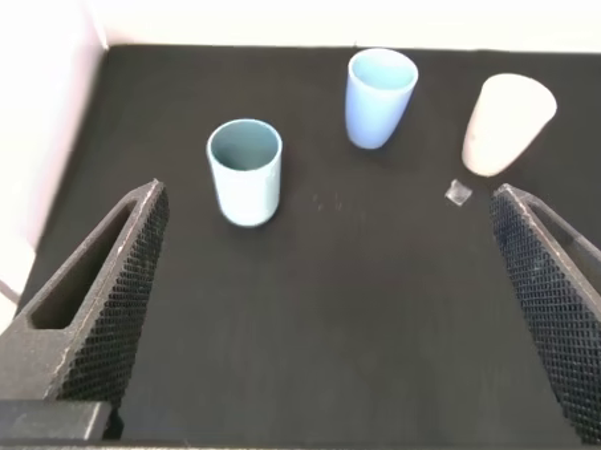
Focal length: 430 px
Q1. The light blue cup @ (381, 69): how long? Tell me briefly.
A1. Looks like 11.5 centimeters.

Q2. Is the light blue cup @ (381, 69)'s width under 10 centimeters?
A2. Yep

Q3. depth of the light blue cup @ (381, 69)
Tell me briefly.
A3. 51.1 centimeters from the camera.

